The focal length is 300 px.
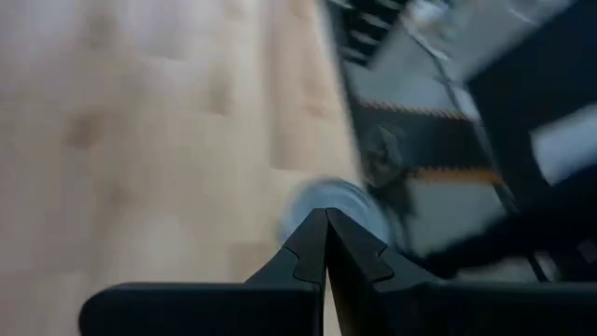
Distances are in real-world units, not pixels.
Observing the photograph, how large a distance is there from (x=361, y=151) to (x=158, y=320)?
12.00 inches

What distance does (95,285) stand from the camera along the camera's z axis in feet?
0.631

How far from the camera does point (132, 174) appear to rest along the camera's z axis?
235 millimetres

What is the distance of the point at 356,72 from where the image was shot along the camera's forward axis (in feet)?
1.330

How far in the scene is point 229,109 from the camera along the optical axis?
0.980 feet

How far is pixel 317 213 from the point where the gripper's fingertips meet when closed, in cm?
1.1

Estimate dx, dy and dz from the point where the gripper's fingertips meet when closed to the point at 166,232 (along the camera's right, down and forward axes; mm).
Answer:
(-109, 27, 113)

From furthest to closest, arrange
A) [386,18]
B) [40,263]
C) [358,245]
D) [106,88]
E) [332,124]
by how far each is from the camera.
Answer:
[386,18]
[332,124]
[106,88]
[40,263]
[358,245]

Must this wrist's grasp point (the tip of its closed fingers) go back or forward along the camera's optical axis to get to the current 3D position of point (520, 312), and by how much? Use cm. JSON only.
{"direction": "back", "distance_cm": 7.4}

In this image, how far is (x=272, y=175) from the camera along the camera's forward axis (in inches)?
10.97

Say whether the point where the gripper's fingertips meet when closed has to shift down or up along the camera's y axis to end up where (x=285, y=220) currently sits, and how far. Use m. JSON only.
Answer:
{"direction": "down", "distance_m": 0.023}

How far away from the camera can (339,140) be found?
1.078 feet

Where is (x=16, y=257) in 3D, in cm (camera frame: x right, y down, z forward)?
(-17.6, 5.3, 18.5)

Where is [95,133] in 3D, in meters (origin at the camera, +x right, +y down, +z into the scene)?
(-0.165, -0.030, 0.241)

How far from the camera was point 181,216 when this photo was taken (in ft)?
0.762

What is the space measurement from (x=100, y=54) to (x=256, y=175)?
186 millimetres

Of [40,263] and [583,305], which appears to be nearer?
[583,305]

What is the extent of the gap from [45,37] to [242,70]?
6.95 inches

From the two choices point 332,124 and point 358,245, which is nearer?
point 358,245

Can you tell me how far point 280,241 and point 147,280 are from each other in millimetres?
99

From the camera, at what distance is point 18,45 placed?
25.6 centimetres

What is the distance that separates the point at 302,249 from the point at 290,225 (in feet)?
0.567

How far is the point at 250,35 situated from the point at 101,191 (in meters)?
0.246

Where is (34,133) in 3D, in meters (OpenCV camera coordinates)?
(-0.200, -0.028, 0.224)

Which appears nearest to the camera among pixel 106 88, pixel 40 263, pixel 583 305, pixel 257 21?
pixel 583 305

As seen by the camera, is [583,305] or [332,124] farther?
[332,124]

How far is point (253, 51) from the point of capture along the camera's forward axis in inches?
13.94
